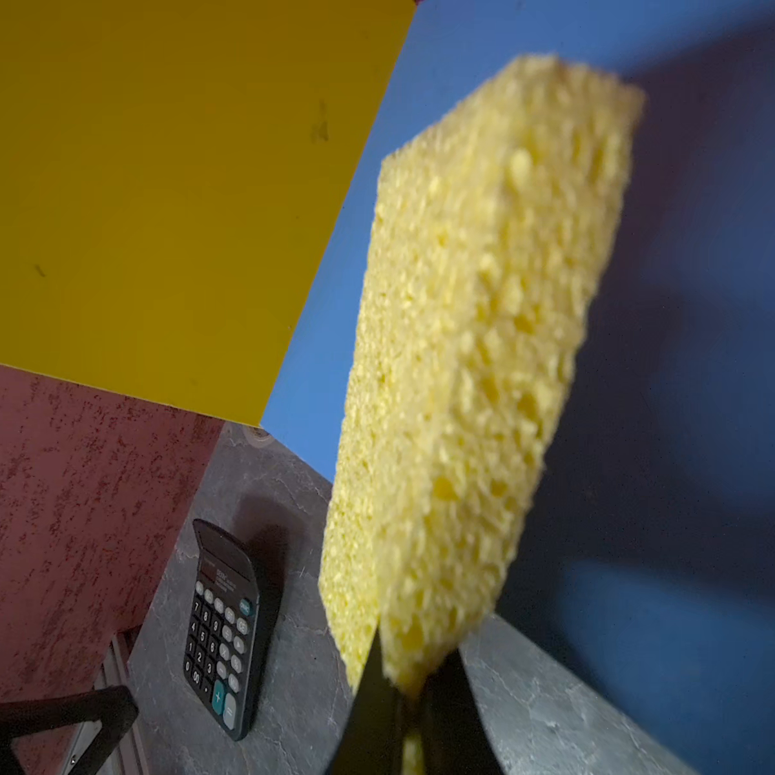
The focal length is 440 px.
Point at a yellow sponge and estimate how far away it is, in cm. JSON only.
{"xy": [500, 195], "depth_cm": 4.7}
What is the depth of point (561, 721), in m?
0.21
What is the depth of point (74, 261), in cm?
14.3
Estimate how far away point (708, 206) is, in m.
0.10
